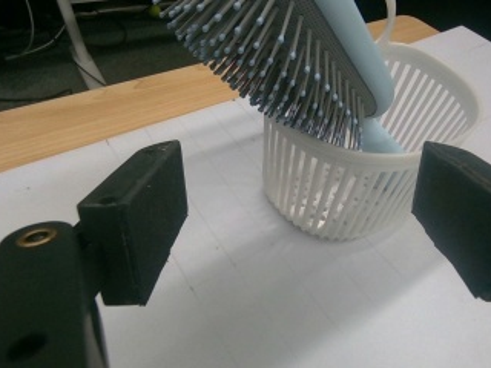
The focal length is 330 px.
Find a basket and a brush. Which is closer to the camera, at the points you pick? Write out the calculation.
Basket: at (341, 190), depth ≈ 18.8 cm
Brush: at (292, 51), depth ≈ 10.6 cm
Comparison: 10.6 < 18.8
Closer to the camera: brush
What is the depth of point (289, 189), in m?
0.21
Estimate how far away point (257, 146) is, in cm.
29.1
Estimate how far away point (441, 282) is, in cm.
22.9
